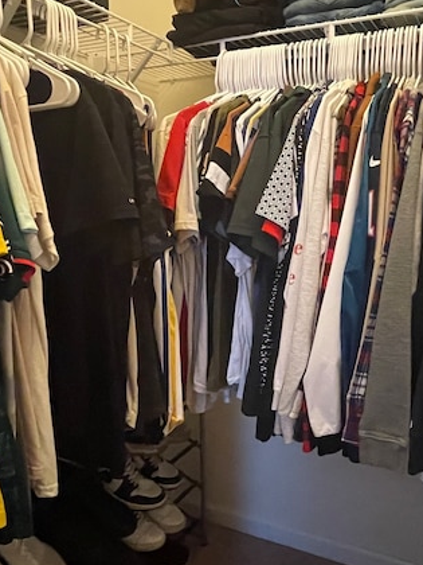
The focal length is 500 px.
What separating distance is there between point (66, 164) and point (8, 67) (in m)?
0.19

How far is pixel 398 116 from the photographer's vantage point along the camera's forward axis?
1.02 metres

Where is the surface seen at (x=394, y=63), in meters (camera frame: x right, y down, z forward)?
(0.46, -0.55, 1.20)

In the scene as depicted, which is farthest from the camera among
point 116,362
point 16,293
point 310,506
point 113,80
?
point 310,506

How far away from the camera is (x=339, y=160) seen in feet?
3.53

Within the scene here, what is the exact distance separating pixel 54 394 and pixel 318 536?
1191mm

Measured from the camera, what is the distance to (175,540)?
1.78 meters

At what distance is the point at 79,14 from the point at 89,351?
88 cm

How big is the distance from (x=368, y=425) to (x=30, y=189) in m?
0.79

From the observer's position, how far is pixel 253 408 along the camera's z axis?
1165 mm

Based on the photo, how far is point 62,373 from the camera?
1.11m

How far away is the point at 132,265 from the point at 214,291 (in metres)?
0.29

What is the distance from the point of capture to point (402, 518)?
5.19ft

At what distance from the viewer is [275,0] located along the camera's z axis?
4.62ft

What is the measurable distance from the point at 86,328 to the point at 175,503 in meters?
1.09

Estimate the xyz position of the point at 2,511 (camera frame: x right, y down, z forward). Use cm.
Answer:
(-35, 39, 92)

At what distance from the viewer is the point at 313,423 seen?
1.06 metres

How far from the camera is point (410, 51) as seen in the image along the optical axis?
3.86ft

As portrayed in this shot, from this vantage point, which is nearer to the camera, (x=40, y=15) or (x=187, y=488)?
(x=40, y=15)

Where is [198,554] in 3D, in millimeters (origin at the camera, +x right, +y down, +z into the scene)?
(-37, 1000, 1844)

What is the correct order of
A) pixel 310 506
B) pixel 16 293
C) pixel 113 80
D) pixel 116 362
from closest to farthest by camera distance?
pixel 16 293
pixel 116 362
pixel 113 80
pixel 310 506

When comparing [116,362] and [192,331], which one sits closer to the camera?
[116,362]
